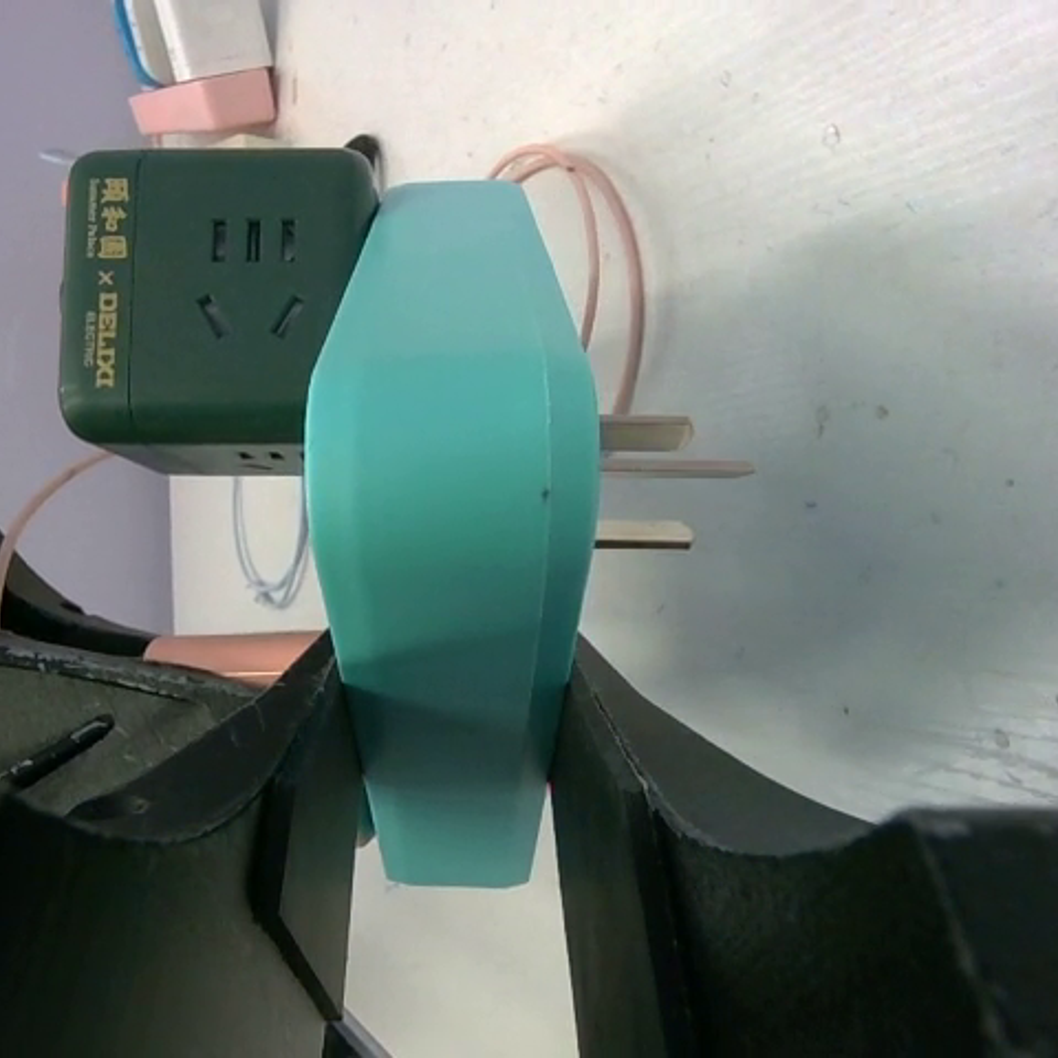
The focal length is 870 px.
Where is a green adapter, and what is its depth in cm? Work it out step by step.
Pixel: (212, 258)
Edge pixels: (212, 472), (222, 150)
Span in pixels = sqrt((222 - 212)^2 + (472 - 150)^2) = 322 px
Actual span: about 6.0 cm
Depth = focal length * actual span / span in pixels = 870 * 6.0 / 322 = 16.2 cm
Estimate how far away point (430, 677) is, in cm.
11.6
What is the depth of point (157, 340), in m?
0.155
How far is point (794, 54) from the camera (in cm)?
20.6
